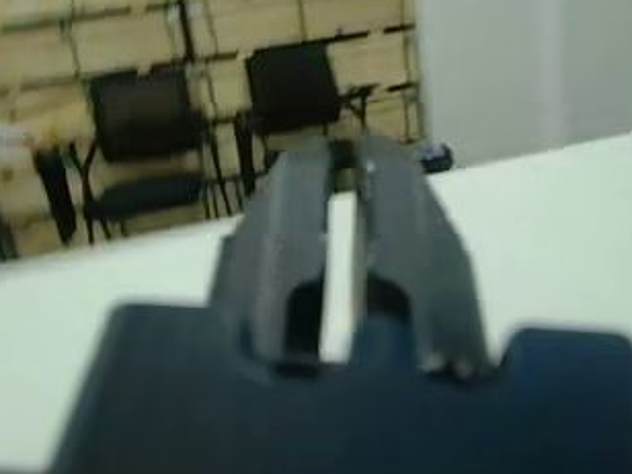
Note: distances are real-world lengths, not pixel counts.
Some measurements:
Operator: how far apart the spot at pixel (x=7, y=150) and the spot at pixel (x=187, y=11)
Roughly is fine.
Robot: 3 feet
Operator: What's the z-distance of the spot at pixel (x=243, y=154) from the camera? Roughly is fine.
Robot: 9 feet
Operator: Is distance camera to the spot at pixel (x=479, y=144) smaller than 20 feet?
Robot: Yes
